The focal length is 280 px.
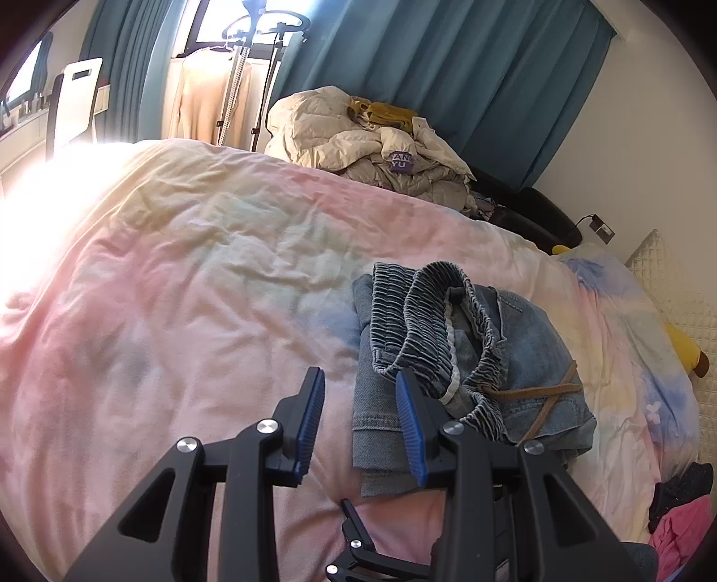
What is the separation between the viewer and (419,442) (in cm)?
7.4

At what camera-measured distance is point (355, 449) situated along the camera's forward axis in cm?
19.5

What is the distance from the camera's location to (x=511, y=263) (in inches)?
20.74

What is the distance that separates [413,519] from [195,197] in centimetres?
43.6

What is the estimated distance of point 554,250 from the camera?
3.247ft

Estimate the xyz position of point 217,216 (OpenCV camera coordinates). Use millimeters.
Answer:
(-179, -113, 304)

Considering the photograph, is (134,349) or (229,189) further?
(229,189)

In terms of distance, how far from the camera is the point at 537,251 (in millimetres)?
675

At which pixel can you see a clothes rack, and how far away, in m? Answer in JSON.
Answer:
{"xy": [236, 85], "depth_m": 0.769}

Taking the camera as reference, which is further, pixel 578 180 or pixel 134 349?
pixel 578 180

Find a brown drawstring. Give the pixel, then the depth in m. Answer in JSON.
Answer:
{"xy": [550, 390], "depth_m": 0.236}

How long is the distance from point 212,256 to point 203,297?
0.06m

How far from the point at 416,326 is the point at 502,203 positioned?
5.812ft

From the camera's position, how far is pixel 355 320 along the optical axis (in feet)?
0.97

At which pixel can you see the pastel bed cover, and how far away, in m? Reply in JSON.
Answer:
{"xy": [178, 291], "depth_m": 0.225}

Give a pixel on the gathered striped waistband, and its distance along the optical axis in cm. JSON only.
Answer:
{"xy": [429, 322], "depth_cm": 24.2}

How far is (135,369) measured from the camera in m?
0.16

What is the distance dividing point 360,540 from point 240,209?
0.39 meters

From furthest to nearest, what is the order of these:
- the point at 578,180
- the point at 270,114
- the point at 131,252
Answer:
1. the point at 578,180
2. the point at 270,114
3. the point at 131,252

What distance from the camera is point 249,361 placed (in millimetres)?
219

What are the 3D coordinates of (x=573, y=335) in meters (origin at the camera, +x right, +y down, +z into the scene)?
(0.498, 0.071, 0.489)
